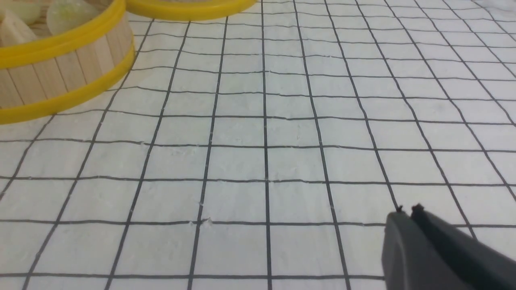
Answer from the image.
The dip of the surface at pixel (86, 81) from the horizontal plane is 88°.
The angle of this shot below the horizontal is 42°.
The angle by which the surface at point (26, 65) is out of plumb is 0°.
